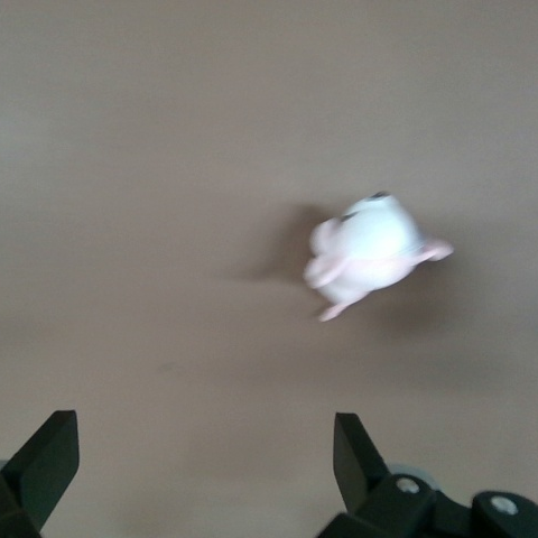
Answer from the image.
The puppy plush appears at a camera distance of 49.4 cm.
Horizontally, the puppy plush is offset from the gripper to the right.
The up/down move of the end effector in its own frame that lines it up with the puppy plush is 6.2 cm up.
